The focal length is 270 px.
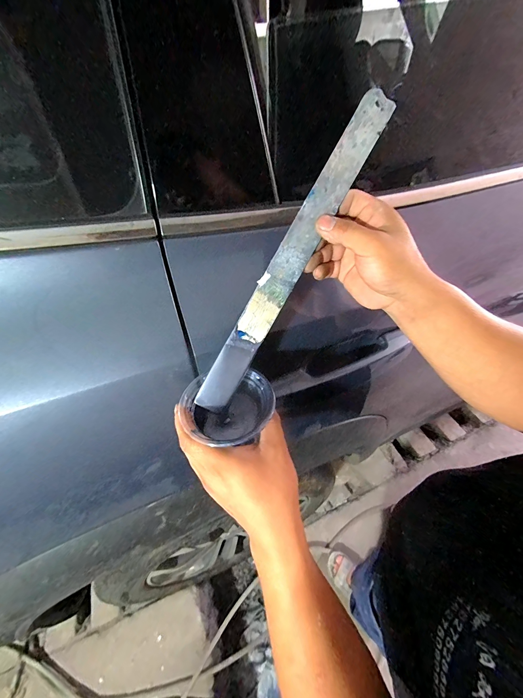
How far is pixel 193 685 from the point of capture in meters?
0.926

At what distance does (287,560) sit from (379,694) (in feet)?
0.466

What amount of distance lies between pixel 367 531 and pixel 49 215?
1450 millimetres

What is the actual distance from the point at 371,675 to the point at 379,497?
1.151 m

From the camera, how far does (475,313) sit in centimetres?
27.2

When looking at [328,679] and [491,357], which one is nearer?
[328,679]

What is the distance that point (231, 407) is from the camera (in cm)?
29.6

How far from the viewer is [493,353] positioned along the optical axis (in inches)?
10.76

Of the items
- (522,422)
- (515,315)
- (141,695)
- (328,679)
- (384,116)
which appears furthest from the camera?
(515,315)

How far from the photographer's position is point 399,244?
0.239 metres

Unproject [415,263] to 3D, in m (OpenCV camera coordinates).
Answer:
(0.142, -0.079, 0.251)

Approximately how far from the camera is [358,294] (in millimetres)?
290

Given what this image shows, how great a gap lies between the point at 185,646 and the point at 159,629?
0.373 ft

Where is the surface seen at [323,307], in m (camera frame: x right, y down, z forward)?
(0.087, -0.058, 0.378)

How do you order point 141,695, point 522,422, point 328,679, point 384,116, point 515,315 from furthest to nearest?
1. point 515,315
2. point 141,695
3. point 522,422
4. point 384,116
5. point 328,679

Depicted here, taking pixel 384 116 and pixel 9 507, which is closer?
pixel 384 116

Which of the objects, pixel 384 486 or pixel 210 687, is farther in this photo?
pixel 384 486

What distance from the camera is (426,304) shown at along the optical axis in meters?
0.259

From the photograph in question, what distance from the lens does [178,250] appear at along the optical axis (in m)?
0.292

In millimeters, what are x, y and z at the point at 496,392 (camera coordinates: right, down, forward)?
(246, 45, 285)

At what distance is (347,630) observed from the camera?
253 mm

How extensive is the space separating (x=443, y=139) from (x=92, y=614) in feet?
8.191

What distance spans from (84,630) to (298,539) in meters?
1.421
